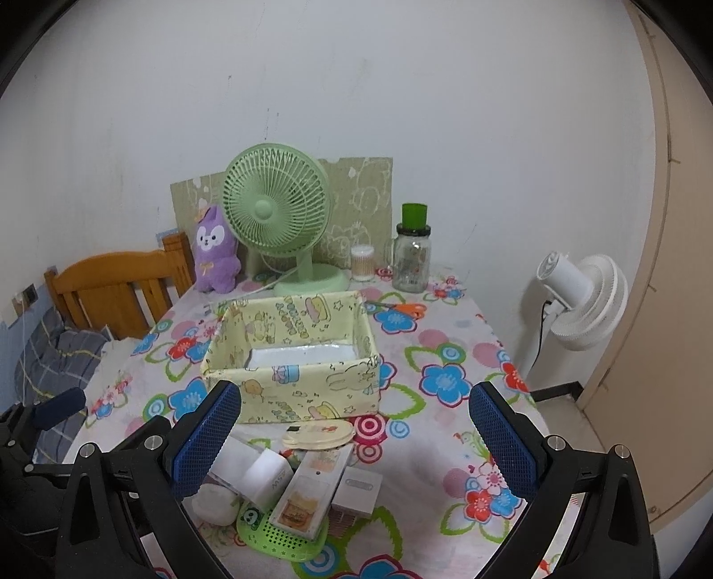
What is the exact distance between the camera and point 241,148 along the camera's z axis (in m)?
0.558

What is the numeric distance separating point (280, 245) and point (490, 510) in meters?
0.507

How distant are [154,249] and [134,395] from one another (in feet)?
1.753

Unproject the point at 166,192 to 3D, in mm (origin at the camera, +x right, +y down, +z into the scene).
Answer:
(-530, -319, 594)

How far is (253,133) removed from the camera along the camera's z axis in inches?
21.25

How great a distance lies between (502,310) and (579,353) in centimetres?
62.3

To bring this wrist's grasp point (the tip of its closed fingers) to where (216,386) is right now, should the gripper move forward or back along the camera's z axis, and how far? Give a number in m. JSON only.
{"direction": "back", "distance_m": 0.031}

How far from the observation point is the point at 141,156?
20.69 inches

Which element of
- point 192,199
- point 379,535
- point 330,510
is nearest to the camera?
point 379,535

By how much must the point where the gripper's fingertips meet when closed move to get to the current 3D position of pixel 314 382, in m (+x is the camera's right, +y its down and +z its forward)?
(-0.042, 0.045, 0.149)

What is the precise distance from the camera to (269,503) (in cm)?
20.4

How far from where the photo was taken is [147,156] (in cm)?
53.0

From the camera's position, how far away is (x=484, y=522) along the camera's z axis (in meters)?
0.189

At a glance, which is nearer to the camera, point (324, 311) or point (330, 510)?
point (330, 510)

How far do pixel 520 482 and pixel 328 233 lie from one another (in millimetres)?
675

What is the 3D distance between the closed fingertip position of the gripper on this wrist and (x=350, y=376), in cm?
15.5

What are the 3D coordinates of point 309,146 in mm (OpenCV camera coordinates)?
(-107, -375, 567)

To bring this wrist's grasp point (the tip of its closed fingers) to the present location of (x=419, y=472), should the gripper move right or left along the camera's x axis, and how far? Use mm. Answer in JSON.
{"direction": "right", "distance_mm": 70}

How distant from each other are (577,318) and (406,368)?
1.768 feet

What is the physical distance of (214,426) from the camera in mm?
82

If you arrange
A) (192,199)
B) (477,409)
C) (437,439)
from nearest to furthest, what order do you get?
1. (477,409)
2. (437,439)
3. (192,199)

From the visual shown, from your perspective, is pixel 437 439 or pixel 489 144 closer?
pixel 437 439

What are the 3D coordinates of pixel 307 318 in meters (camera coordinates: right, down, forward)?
(-0.071, 0.020, 0.412)

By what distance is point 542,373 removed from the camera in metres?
1.013

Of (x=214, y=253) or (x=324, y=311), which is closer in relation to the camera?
(x=324, y=311)

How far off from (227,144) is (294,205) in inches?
13.72

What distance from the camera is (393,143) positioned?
564mm
